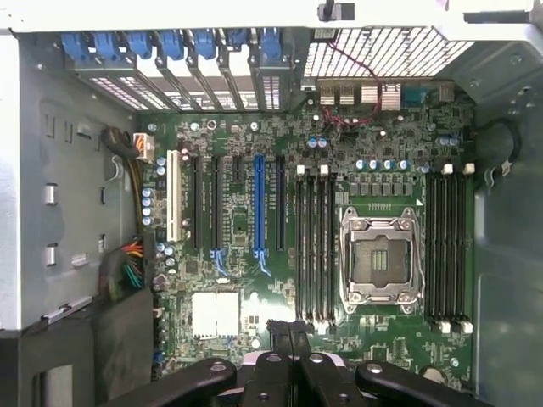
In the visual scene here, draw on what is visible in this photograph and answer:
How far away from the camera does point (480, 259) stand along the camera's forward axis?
1.030ft

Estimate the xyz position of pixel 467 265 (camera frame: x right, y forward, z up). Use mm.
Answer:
(190, 321, -57)

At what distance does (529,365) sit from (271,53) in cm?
29.5

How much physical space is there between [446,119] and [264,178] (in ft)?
0.609

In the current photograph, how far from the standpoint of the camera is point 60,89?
0.217 meters

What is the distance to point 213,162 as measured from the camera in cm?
32.5

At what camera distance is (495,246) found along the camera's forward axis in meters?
0.294

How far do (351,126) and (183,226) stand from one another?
188 millimetres

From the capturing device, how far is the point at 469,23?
0.617ft

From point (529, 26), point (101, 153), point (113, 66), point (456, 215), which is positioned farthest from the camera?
point (456, 215)

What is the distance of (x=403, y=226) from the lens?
1.045 ft

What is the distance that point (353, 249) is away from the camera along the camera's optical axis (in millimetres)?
322

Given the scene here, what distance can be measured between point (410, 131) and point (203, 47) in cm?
21.2

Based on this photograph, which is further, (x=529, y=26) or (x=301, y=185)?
(x=301, y=185)

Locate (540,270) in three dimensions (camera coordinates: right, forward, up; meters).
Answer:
(0.196, 0.240, -0.046)

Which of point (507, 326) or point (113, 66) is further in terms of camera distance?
point (507, 326)

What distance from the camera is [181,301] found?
329mm

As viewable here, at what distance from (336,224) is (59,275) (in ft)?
0.753

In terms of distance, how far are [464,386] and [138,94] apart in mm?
404

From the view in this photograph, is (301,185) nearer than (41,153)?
No

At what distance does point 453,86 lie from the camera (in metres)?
0.295

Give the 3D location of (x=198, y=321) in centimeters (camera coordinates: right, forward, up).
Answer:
(-7.1, 32.5, -11.2)

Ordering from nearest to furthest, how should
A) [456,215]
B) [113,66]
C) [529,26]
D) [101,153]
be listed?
[529,26]
[113,66]
[101,153]
[456,215]
